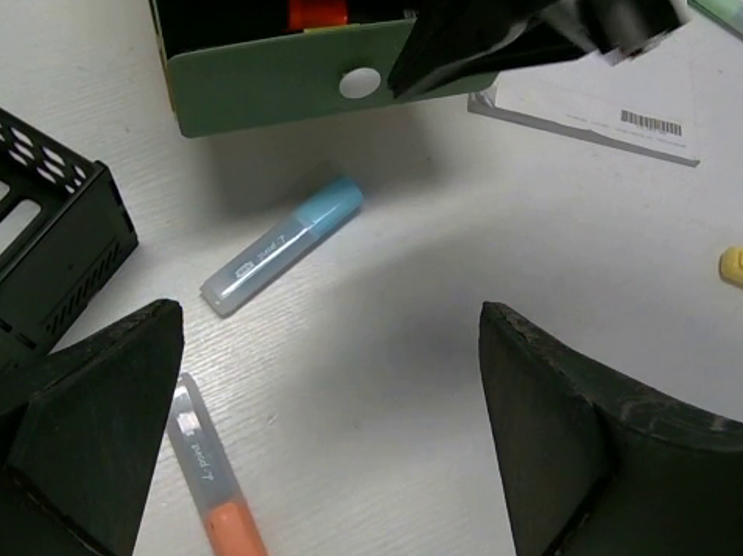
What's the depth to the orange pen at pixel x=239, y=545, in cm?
30.6 cm or so.
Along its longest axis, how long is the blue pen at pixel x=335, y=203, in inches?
around 4.6 in
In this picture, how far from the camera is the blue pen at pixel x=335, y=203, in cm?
That's 38.8 cm.
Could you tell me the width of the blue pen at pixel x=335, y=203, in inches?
Best guess: 1.0 in.
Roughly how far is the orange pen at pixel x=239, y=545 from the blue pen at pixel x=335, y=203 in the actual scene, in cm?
The distance is about 20.1 cm.
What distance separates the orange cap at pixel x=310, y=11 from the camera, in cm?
34.0 cm from the camera.
